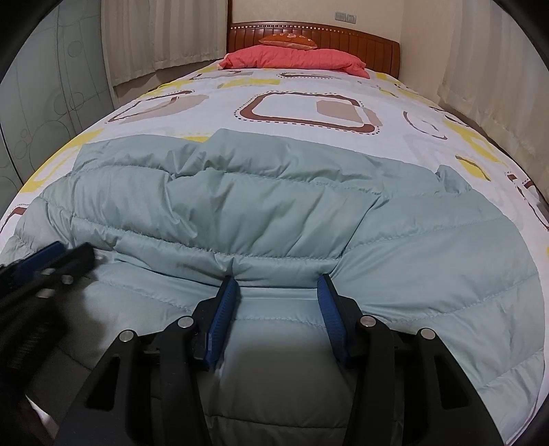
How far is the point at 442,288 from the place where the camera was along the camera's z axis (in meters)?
0.089

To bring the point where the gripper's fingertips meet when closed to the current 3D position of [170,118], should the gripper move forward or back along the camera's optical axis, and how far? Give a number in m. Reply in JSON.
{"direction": "forward", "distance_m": 0.192}

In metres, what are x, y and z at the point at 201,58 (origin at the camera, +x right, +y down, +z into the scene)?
(-0.634, -1.443, 1.236)

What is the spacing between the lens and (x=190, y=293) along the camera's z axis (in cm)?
10.5

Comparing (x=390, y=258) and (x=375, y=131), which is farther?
(x=375, y=131)

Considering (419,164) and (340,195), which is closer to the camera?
(340,195)

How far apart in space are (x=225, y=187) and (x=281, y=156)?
45mm

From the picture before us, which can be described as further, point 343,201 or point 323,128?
point 323,128

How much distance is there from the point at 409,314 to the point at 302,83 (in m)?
0.672

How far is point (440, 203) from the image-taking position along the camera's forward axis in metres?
0.127

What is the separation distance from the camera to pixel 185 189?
0.111 m

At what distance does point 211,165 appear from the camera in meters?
0.122

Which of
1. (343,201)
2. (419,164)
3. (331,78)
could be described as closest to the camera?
(343,201)

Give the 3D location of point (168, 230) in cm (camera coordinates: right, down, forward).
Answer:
(-6.1, -0.1, 10.8)

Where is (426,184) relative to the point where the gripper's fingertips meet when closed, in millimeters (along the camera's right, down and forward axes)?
(126, -77, 16)

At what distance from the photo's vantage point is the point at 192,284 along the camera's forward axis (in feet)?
0.364

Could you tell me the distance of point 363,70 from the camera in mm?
885

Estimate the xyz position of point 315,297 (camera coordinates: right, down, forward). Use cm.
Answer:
(2.1, 3.7, 11.4)

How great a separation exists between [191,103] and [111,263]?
1.419 feet

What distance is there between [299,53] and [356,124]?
1.050 metres

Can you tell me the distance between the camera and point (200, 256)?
110 millimetres

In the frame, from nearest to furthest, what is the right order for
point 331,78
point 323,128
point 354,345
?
point 354,345 → point 323,128 → point 331,78

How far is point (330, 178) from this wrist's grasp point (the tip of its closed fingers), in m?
0.080

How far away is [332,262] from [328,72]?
1.119 meters

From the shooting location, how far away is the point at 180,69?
1.320m

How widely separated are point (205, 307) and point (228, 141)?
10.7cm

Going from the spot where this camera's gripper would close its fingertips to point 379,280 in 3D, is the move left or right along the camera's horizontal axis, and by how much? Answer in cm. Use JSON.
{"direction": "right", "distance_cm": 5.4}
